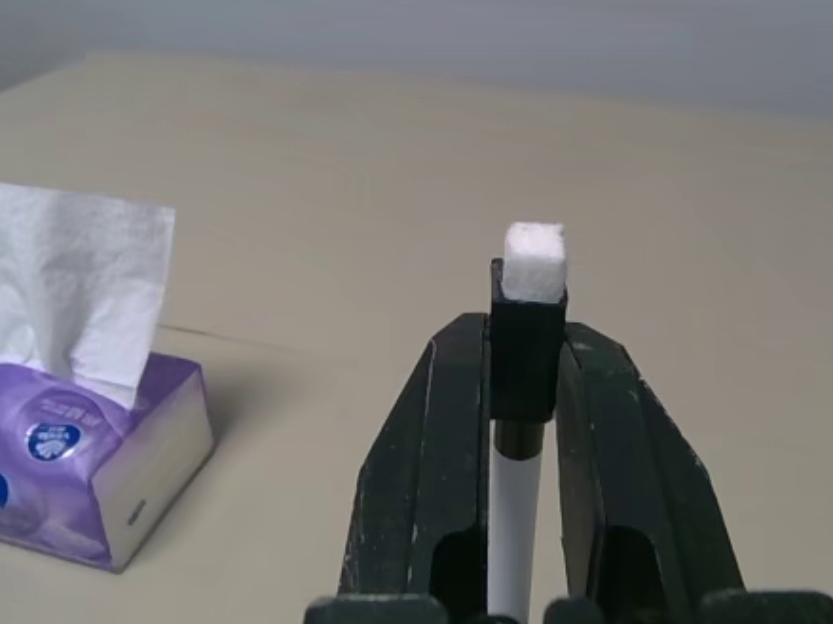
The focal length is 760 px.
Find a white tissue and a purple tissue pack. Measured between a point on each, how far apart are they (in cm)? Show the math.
White tissue: pixel (59, 268), depth ≈ 35.8 cm
Purple tissue pack: pixel (14, 454), depth ≈ 34.5 cm
Offset in the image plane ≈ 8.7 cm
Depth offset = 35.8 - 34.5 = 1.3 cm
Total distance = sqrt(offset in the image plane^2 + depth offset^2) = sqrt(8.7^2 + 1.3^2) = 8.8 cm
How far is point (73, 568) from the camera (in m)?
0.37
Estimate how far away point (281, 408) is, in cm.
46.8
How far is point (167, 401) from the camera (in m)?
0.39
